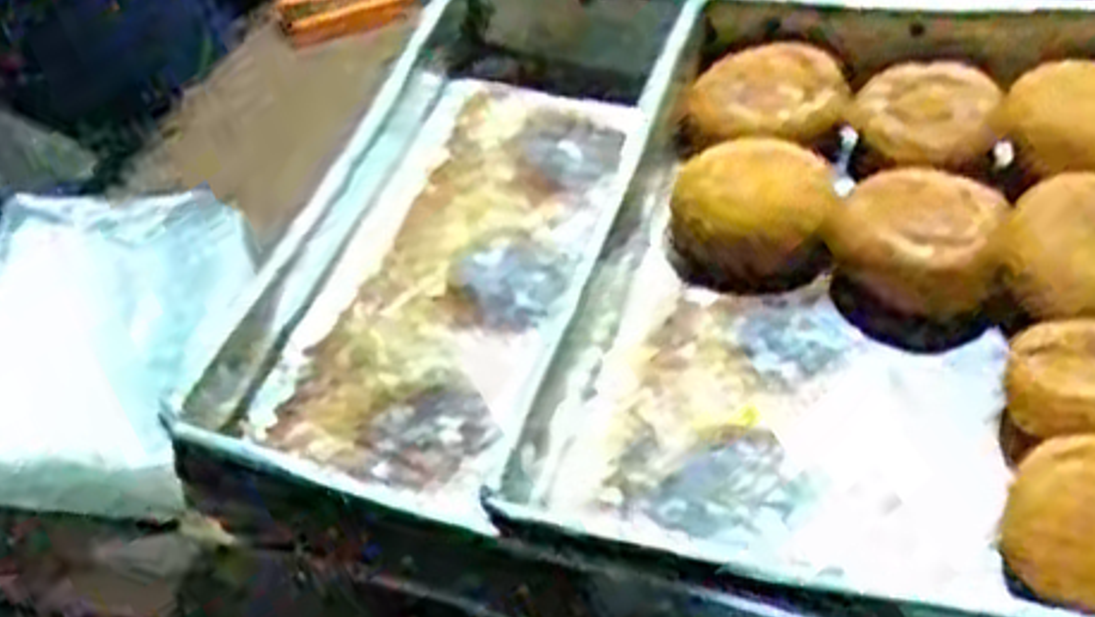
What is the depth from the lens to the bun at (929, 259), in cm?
80.1
